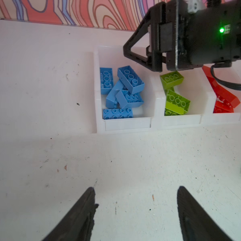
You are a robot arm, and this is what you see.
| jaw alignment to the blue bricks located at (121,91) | 0.027 m left, then 0.006 m up |
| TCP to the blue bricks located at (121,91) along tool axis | 0.216 m |
